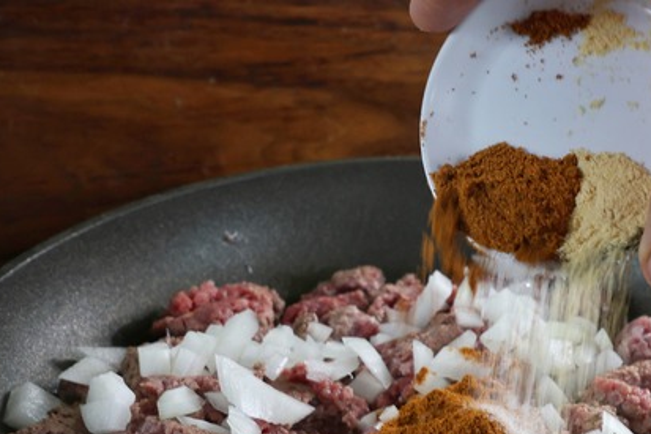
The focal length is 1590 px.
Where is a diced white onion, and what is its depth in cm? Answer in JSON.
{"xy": [257, 395], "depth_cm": 45.0}
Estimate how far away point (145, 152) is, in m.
0.53
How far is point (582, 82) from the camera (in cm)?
41.6
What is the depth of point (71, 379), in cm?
46.5
